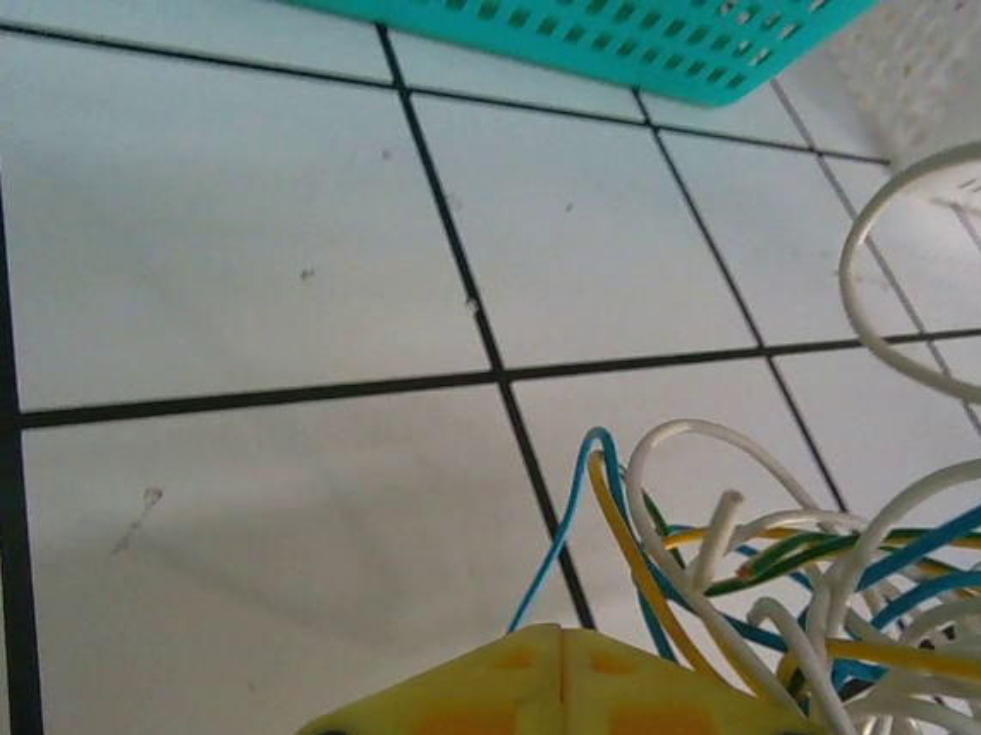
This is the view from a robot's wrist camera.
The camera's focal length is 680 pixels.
Q: If you guide a person sharing the camera's view toward the teal basket at pixel x=705, y=52 by clock directions, with 12 straight ahead, is it closer to 9 o'clock or 3 o'clock?
A. 3 o'clock B. 9 o'clock
A: A
Q: If you had to point to where the white basket at pixel x=945, y=72 is, would you point left or right of centre?
A. right B. left
A: A
Q: Is the teal basket at pixel x=705, y=52's pixel x-coordinate greater than half the image width?
A. yes B. no
A: A
